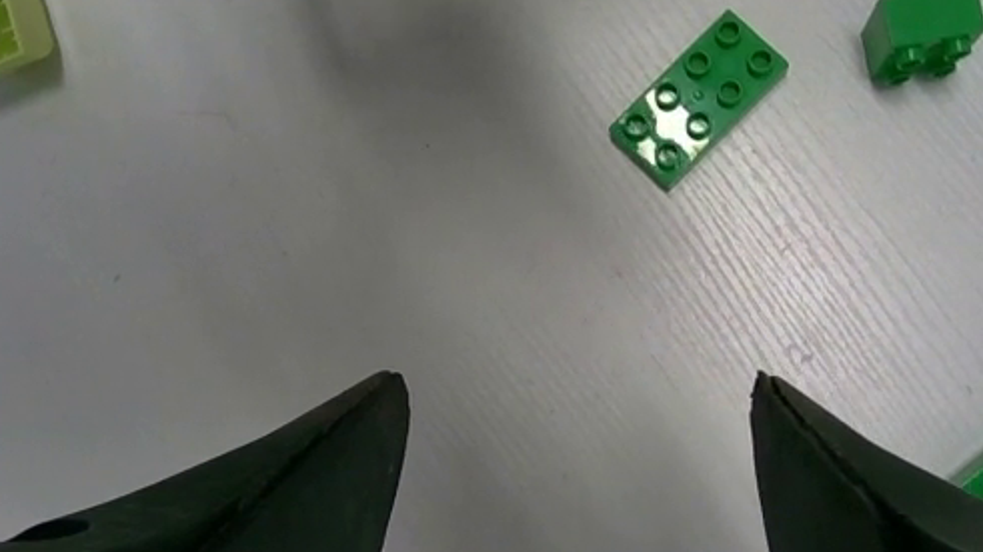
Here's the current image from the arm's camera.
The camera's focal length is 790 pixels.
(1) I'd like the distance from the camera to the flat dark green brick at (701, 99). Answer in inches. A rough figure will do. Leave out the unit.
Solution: 11
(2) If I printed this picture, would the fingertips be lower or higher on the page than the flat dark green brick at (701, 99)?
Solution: lower
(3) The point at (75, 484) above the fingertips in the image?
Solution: no
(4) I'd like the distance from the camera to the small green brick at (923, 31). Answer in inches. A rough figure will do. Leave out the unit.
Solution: 10
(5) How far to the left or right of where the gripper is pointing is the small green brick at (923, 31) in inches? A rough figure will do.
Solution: 4 right
